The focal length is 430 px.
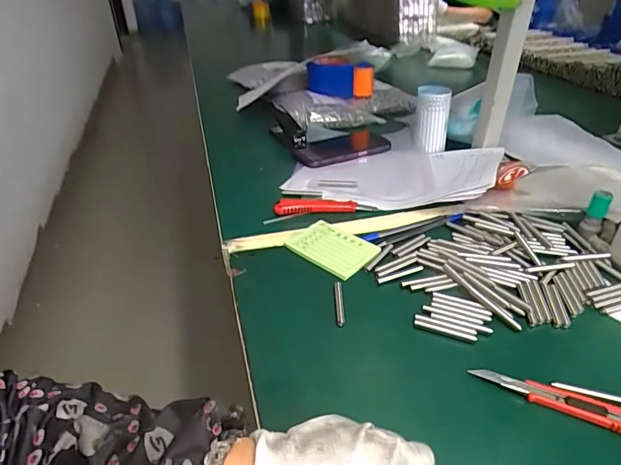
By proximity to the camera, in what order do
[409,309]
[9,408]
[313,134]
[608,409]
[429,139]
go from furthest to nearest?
[313,134] → [429,139] → [409,309] → [608,409] → [9,408]

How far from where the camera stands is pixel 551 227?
545 mm

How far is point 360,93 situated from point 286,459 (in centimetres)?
82.7

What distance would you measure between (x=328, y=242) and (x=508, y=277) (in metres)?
0.211

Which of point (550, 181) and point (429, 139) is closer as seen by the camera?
point (550, 181)

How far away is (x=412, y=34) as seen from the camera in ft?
6.021

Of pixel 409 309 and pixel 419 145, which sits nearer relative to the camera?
pixel 409 309

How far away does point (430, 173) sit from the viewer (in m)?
0.688

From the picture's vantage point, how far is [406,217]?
0.595 metres

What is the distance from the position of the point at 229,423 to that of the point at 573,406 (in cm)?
26.8

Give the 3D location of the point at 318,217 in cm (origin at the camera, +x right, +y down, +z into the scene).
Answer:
(1.2, -1.9, 58.0)

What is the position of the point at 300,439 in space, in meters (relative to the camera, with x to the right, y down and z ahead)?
(-0.005, 0.122, 0.248)

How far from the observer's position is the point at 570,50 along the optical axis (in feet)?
4.647

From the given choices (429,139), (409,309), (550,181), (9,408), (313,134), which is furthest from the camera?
(313,134)

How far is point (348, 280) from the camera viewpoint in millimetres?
474

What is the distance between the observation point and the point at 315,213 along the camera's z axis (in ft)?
1.942

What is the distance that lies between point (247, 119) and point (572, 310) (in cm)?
67.4

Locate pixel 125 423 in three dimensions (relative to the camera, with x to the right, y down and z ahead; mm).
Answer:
(-109, 114, 259)

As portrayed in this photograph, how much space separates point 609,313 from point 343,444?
0.340 m

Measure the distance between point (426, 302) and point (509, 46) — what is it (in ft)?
1.432

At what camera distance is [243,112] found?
2.940 ft

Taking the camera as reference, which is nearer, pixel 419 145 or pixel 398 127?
pixel 419 145

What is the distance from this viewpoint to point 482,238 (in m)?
0.526
